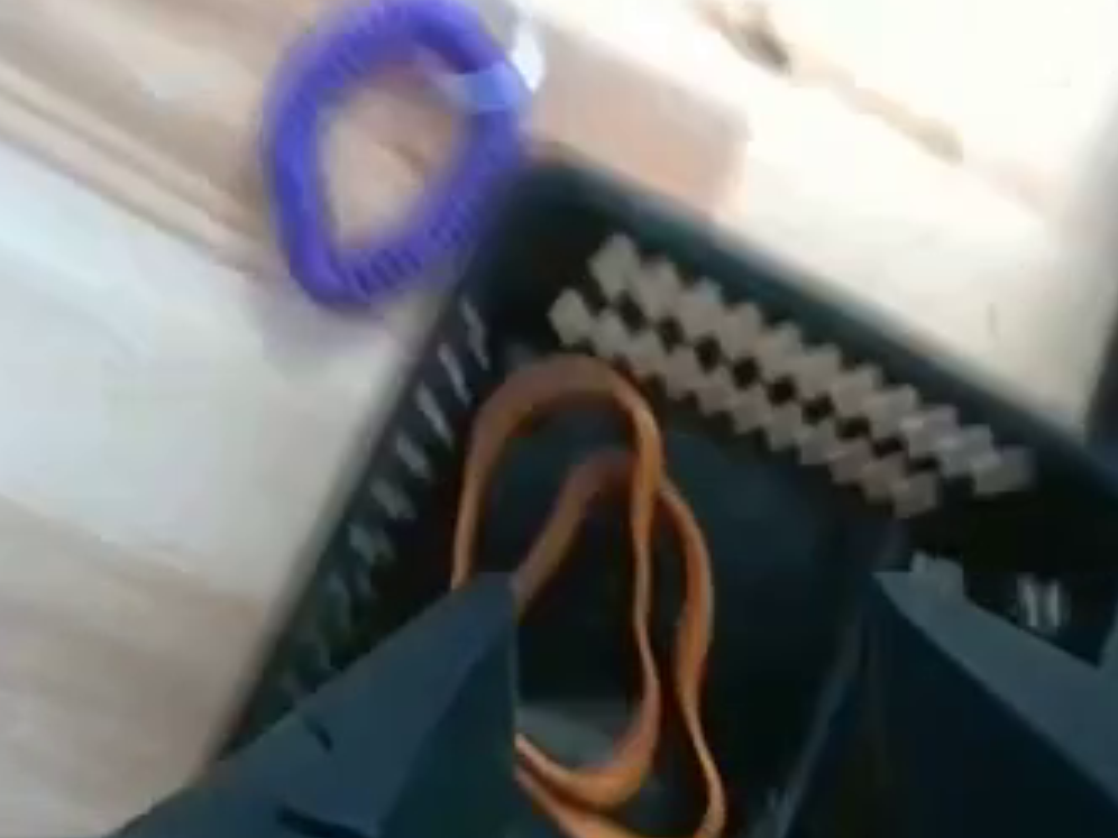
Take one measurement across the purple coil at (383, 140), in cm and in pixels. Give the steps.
Real span ≈ 4.9 cm
Edges: (274, 207), (508, 66)
Apparent span = √((508 - 274)² + (207 - 66)²) = 273 px
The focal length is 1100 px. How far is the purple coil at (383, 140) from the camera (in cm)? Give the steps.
Depth = focal length × real span / apparent span = 1100 × 4.9 / 273 = 19.7 cm
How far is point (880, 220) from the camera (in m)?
0.222
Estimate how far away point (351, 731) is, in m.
0.071
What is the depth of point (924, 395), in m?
0.168
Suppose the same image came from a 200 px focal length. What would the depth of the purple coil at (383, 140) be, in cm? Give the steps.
Depth = focal length × real span / apparent span = 200 × 4.9 / 273 = 3.6 cm
